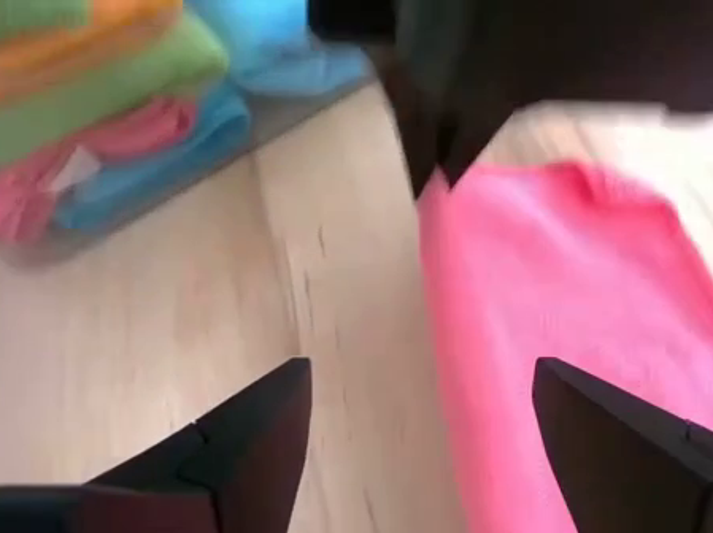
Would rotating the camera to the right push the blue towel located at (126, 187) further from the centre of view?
Yes.
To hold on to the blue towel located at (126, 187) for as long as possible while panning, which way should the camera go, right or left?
Left.
